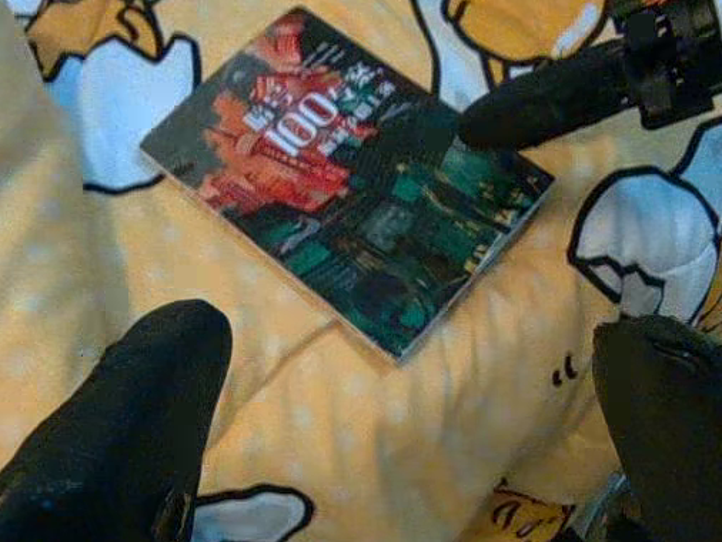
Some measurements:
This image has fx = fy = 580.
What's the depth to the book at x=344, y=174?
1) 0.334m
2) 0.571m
1) 0.334m
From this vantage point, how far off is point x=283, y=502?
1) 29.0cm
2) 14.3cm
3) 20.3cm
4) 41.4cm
1) 29.0cm
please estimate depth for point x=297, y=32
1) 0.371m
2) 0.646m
1) 0.371m
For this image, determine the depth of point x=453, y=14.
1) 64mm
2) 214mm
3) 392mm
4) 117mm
3) 392mm
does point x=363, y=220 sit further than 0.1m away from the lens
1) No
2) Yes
2) Yes
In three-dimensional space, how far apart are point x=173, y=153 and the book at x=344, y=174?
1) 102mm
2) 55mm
1) 102mm
